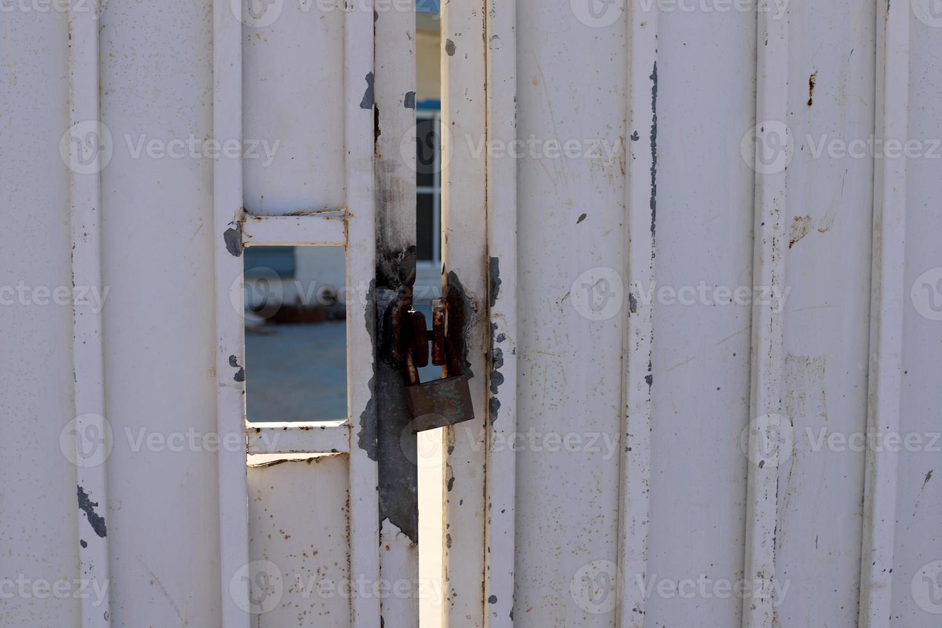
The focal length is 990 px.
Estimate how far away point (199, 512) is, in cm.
83.7
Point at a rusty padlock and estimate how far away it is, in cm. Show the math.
Pixel: (444, 390)
Edge pixels: (433, 302), (442, 427)
Size in the image = √((442 − 433)² + (427 − 302)²) = 125 px
Physical size ≈ 10.3 cm
Distance = focal length × physical size / size in the image = 990 × 10.3 / 125 = 81.6 cm
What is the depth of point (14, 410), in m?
0.823
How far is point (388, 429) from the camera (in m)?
0.848
